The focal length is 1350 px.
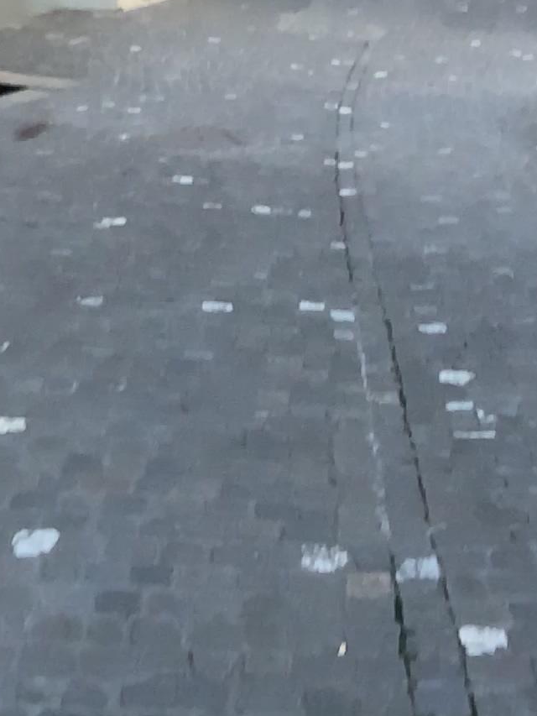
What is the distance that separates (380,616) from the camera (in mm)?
2661

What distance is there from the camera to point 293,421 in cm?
363

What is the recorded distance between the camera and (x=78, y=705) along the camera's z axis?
2324 mm

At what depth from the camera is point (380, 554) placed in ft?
9.56

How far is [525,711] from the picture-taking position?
236 centimetres

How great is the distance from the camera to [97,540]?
2915 millimetres

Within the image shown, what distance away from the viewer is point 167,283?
188 inches

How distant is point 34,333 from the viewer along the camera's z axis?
4.19 metres
